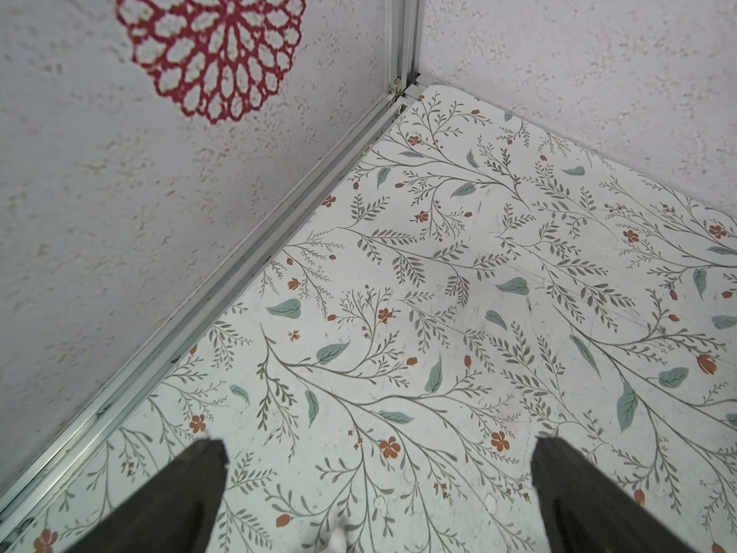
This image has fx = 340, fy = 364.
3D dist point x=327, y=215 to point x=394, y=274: 98mm.
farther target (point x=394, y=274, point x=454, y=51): Point x=454, y=51.
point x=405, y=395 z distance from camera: 294mm.
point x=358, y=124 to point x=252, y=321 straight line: 302mm.
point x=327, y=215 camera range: 372mm.
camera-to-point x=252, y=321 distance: 329mm.
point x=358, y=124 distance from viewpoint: 482mm.
